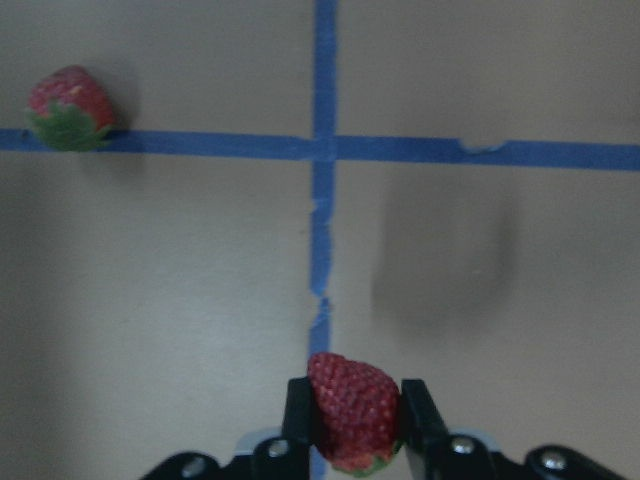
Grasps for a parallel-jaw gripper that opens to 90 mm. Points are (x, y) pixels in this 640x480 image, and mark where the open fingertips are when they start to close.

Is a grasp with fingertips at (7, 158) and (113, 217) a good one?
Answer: No

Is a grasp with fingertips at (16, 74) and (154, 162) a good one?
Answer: Yes

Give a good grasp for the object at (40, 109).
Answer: [[76, 179], [95, 45]]

